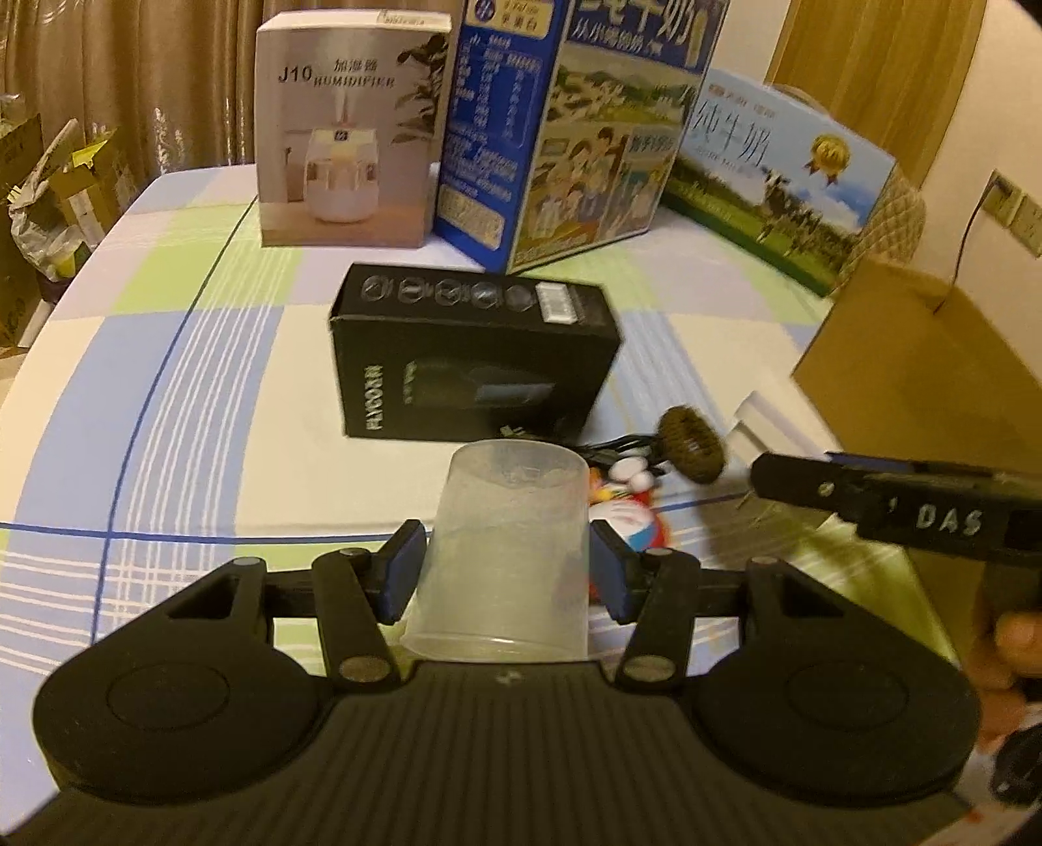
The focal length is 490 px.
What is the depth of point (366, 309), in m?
0.191
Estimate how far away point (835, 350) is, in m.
0.308
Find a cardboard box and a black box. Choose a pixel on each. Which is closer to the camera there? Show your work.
Cardboard box: at (349, 112), depth ≈ 27.3 cm
Black box: at (439, 353), depth ≈ 20.5 cm
Depths: 20.5 < 27.3
Closer to the camera: black box
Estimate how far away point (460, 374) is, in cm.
21.5
